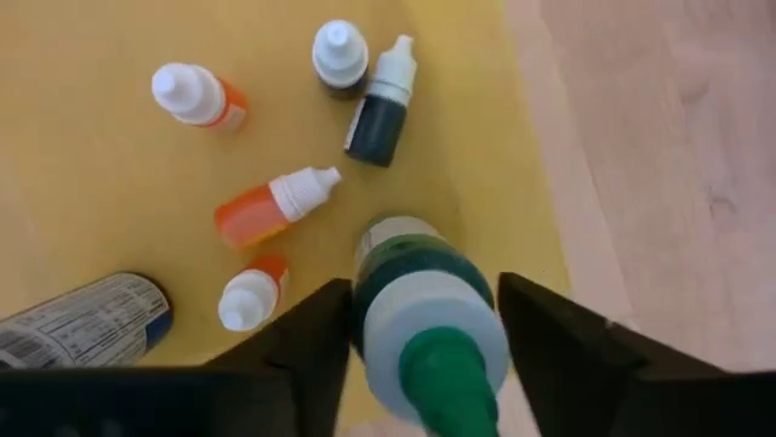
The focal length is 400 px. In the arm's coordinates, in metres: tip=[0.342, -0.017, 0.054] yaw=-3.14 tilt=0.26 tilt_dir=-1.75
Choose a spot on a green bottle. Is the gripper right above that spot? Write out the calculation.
Green bottle: at (423, 308)
Spot straight below the gripper: (428, 287)
Gap right in the image ~ -0.006 m
Gap up in the image ~ 0.006 m (measured in the arm's xy plane; from this camera angle, the point appears below the landing spot)
Image right, in the arm's axes = (cos(yaw), sin(yaw)) = (cos(-3.14), sin(-3.14)) = (-1.000, -0.002)
Image up, in the arm's axes = (-sin(yaw), cos(yaw)) = (0.002, -1.000)
Move = gap right * image right + gap up * image up = -0.006 * (-1.000, -0.002) + 0.006 * (0.002, -1.000) = (0.006, -0.006) m
Target = tip + move = (0.342, -0.017) + (0.006, -0.006) = (0.348, -0.023) m
Distance to move = sqrt(0.006**2 + (-0.006)**2) = 0.008 m
Lined up (within 0.02 m)? 0.008 < 0.02, so yes
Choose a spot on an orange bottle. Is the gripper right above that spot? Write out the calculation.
Orange bottle: at (273, 203)
Spot straight below the gripper: (428, 287)
Gap right in the image ~ -0.052 m
Gap up in the image ~ 0.020 m
Image right, in the arm's axes = (cos(yaw), sin(yaw)) = (cos(-3.14), sin(-3.14)) = (-1.000, -0.002)
Image up, in the arm's axes = (-sin(yaw), cos(yaw)) = (0.002, -1.000)
Move = gap right * image right + gap up * image up = -0.052 * (-1.000, -0.002) + 0.020 * (0.002, -1.000) = (0.052, -0.020) m
Target = tip + move = (0.342, -0.017) + (0.052, -0.020) = (0.394, -0.037) m
Distance to move = sqrt(0.052**2 + (-0.020)**2) = 0.056 m
Lined up (within 0.02 m)? 0.056 >= 0.02, so no
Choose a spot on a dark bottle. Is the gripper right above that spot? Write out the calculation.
Dark bottle: at (382, 115)
Spot straight below the gripper: (428, 287)
Gap right in the image ~ -0.012 m
Gap up in the image ~ 0.053 m
Image right, in the arm's axes = (cos(yaw), sin(yaw)) = (cos(-3.14), sin(-3.14)) = (-1.000, -0.002)
Image up, in the arm's axes = (-sin(yaw), cos(yaw)) = (0.002, -1.000)
Move = gap right * image right + gap up * image up = -0.012 * (-1.000, -0.002) + 0.053 * (0.002, -1.000) = (0.012, -0.053) m
Target = tip + move = (0.342, -0.017) + (0.012, -0.053) = (0.354, -0.070) m
Distance to move = sqrt(0.012**2 + (-0.053)**2) = 0.054 m
Lined up (within 0.02 m)? 0.054 >= 0.02, so no
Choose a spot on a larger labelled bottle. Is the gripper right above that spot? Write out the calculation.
Larger labelled bottle: at (84, 318)
Spot straight below the gripper: (428, 287)
Gap right in the image ~ -0.102 m
Gap up in the image ~ -0.013 m
Image right, in the arm's axes = (cos(yaw), sin(yaw)) = (cos(-3.14), sin(-3.14)) = (-1.000, -0.002)
Image up, in the arm's axes = (-sin(yaw), cos(yaw)) = (0.002, -1.000)
Move = gap right * image right + gap up * image up = -0.102 * (-1.000, -0.002) + (-0.013) * (0.002, -1.000) = (0.102, 0.013) m
Target = tip + move = (0.342, -0.017) + (0.102, 0.013) = (0.444, -0.004) m
Distance to move = sqrt(0.102**2 + 0.013**2) = 0.103 m
Lined up (within 0.02 m)? 0.103 >= 0.02, so no
